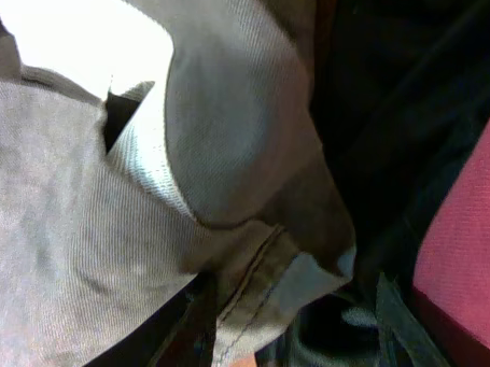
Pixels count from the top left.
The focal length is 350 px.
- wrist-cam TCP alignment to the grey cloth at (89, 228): 1.9 inches to the left, then 0.9 inches up
